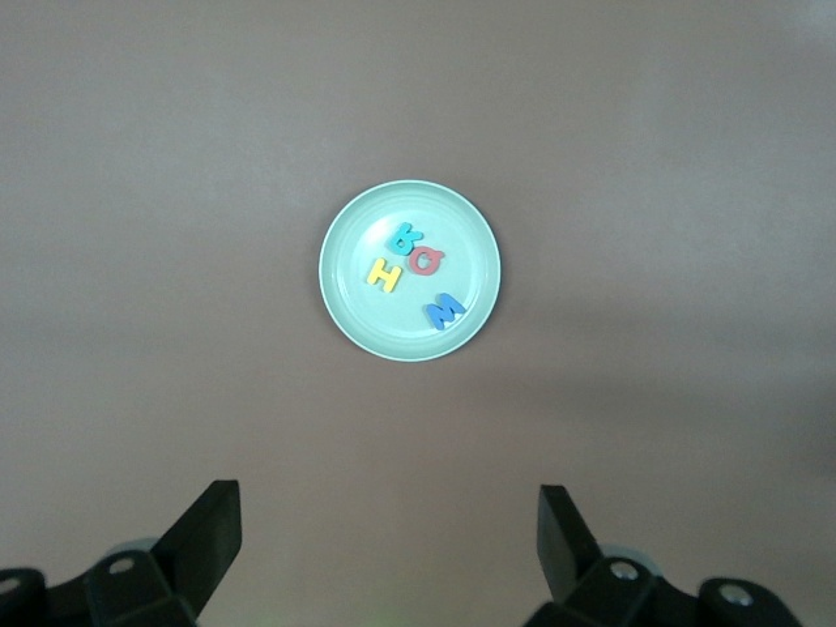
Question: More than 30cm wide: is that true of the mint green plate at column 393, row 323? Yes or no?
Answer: No

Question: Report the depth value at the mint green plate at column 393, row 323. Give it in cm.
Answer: 58.4cm

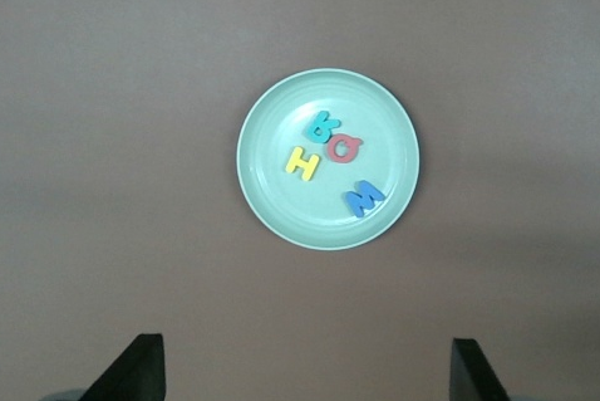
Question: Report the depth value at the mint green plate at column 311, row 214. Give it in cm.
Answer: 56.0cm

